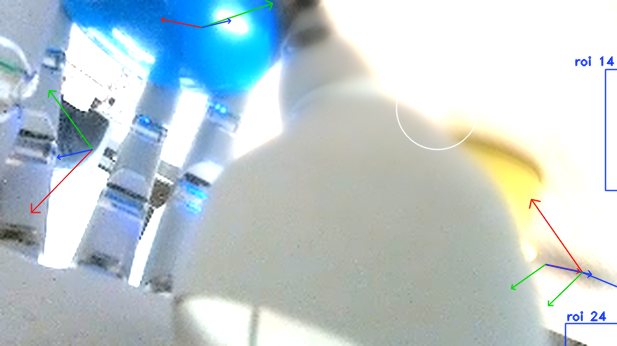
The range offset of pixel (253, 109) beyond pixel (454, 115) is 5.7 in.
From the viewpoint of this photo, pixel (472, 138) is 12.9 in away.
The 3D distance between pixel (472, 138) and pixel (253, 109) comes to 7.9 in.
